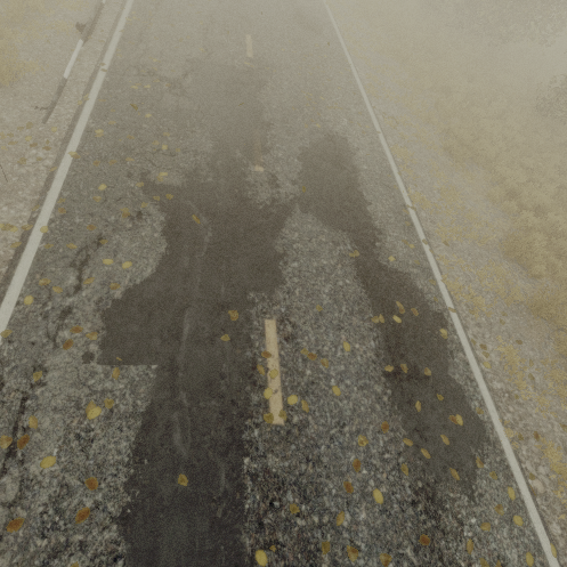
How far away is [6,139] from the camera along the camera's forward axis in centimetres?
651

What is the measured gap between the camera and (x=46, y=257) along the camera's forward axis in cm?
534

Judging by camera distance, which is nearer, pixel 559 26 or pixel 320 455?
pixel 320 455

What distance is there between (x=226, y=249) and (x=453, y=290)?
469 cm

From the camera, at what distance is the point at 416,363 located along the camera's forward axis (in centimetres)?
615

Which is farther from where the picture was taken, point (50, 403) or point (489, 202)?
point (489, 202)

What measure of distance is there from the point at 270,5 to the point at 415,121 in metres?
7.14

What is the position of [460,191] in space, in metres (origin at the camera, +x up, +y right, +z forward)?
(2.51, 4.71, 9.79)

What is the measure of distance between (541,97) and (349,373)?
15471 mm

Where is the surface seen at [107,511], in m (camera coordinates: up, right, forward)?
(-2.40, -1.87, 4.00)

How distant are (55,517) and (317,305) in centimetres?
422

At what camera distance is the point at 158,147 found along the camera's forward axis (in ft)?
23.5

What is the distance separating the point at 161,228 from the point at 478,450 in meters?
6.00

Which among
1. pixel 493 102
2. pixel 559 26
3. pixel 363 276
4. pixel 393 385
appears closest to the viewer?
pixel 393 385

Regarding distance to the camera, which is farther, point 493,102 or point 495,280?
point 493,102

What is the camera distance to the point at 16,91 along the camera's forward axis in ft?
23.8

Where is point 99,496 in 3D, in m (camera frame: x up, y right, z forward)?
(-2.28, -1.99, 4.04)

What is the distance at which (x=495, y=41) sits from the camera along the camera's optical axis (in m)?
15.9

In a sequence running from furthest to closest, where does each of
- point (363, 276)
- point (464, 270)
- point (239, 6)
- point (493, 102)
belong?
point (493, 102)
point (239, 6)
point (464, 270)
point (363, 276)

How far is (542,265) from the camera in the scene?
28.0 ft

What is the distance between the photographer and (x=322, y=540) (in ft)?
14.5

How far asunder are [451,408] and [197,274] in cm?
446

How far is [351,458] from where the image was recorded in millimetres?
4999
